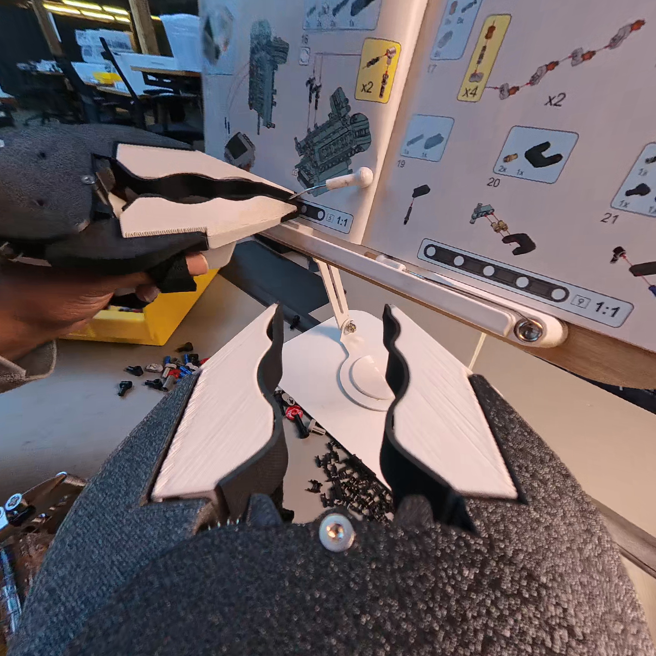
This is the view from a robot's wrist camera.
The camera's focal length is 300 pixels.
extra depth of the spot at pixel (170, 110) over the spot at pixel (480, 110) (mm): 2784
the spot at pixel (488, 409) camera range (mm): 79
the spot at pixel (51, 386) depth value (mm): 303
nearer the camera, the spot at pixel (37, 633) or the spot at pixel (492, 232): spot at pixel (37, 633)
depth reading for the spot at pixel (592, 415) (mm): 294
